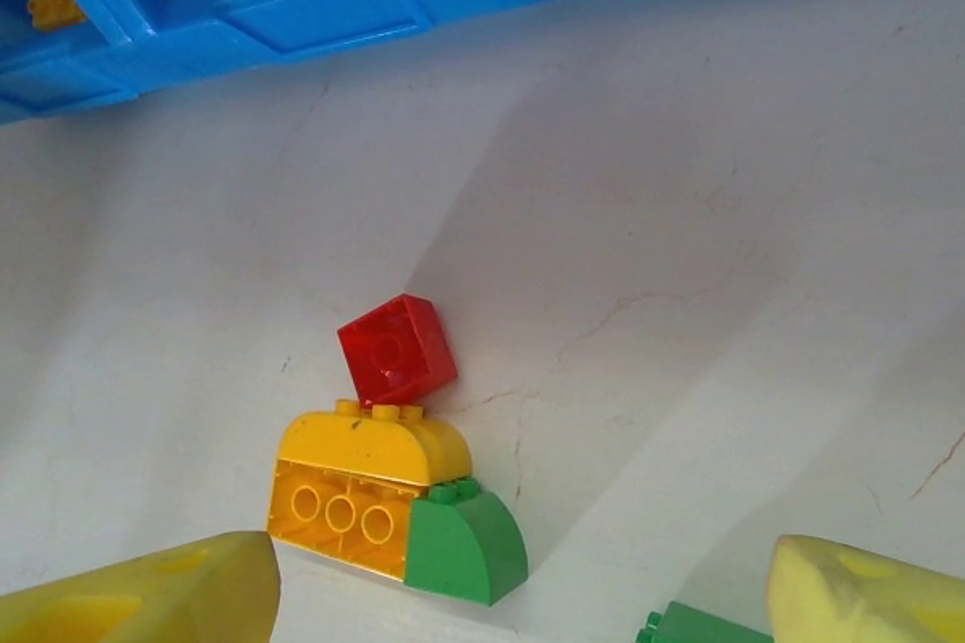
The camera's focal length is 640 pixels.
Does the green rounded brick at column 467, row 546 appear on the right-hand side relative to the gripper? (Y/N) N
Distance from the jaw tips to the red brick at column 397, row 352 along the approach axis? (Unit: inches) 5.1
Where's the red brick at column 397, row 352 relative to the claw, left or right? left
Is the yellow brick at column 365, row 485 located at the right of the gripper, in this picture? (Y/N) N
Determine if the end effector, advanced 2 inches along its pointing direction, would still be short of the green rounded brick at column 467, row 546. (Y/N) Y
distance camera the yellow brick at column 365, row 485
(Unit: inches) 8.9
